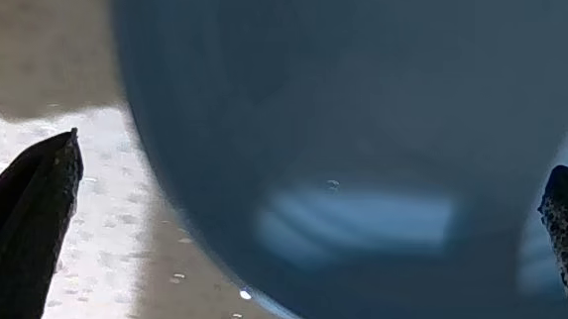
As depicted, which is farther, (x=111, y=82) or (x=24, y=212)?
(x=111, y=82)

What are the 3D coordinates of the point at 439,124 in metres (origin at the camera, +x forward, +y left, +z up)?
(0.175, -0.041, 0.009)

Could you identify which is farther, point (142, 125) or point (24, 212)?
point (142, 125)

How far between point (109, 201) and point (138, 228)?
11mm

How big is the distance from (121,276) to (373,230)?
7.1cm

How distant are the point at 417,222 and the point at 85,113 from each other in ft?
0.309

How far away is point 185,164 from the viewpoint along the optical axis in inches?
5.77

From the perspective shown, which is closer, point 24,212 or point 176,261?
point 24,212

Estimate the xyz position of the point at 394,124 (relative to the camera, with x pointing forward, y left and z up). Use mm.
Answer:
(170, -28, 9)

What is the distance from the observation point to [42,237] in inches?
4.00

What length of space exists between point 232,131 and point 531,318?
0.326ft

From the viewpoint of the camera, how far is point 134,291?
0.179m

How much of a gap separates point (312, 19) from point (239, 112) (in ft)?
0.089

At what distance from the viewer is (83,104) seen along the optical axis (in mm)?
148

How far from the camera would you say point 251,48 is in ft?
0.485

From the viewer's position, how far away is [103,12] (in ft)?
0.454

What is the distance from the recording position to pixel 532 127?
18.5 centimetres

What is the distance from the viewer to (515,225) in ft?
0.625

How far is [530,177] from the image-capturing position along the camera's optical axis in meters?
0.191

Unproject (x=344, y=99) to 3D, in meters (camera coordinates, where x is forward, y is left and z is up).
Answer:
(0.162, -0.015, 0.015)

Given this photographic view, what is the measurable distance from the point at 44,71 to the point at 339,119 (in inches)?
2.80
